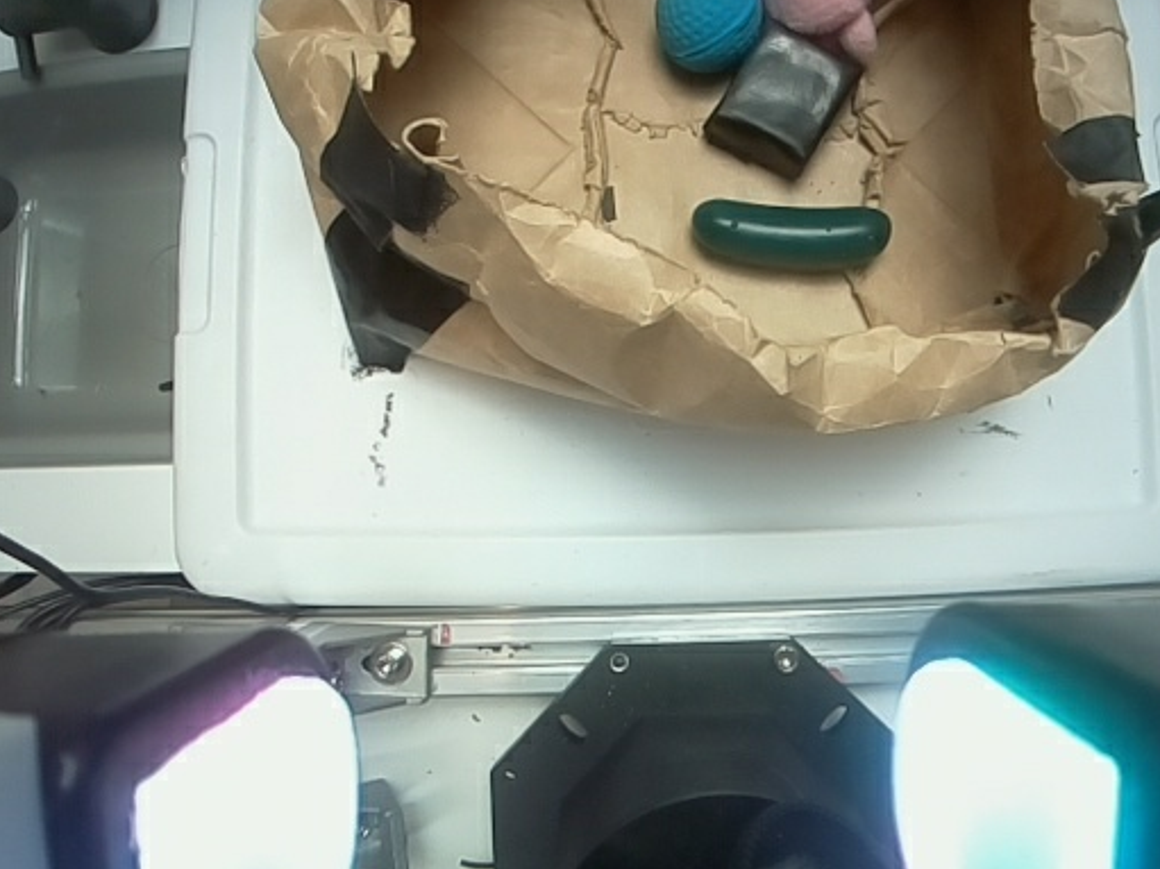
Q: Give an estimate of the overall length of the pickle. (Unit: cm) No need to be exact.
A: about 7cm
Q: Would you say the pickle is wider than 5cm?
A: no
Q: Which is the more distant of the sink and the pickle?
A: the sink
